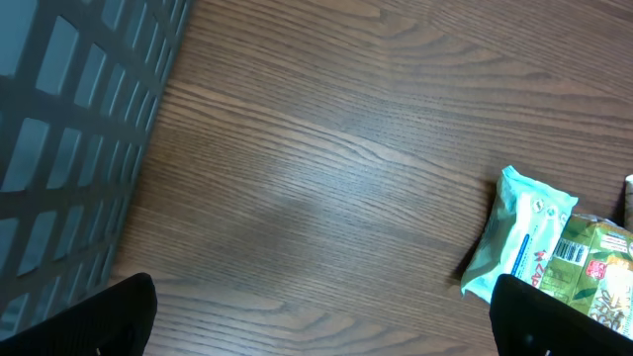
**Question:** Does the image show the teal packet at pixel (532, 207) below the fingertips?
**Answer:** No.

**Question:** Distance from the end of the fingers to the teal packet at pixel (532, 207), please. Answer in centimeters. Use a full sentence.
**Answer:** Right now, the teal packet at pixel (532, 207) is 26.6 cm from the gripper tips.

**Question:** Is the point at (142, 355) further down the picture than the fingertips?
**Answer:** Yes.

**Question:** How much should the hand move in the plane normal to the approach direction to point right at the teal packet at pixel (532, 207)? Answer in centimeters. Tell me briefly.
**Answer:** The gripper should go 19.0 cm right and 7.4 cm down.

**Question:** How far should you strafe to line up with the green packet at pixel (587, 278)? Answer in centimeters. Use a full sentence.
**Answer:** The left-right offset of the green packet at pixel (587, 278) with respect to the end effector is 24.8 cm right.

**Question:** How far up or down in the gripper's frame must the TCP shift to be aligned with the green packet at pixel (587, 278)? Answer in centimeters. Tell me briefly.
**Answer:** Shift 13.8 cm down.

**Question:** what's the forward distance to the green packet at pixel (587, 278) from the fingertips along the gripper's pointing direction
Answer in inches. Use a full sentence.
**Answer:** The axial distance from the jaws to the green packet at pixel (587, 278) is 6.0 in.

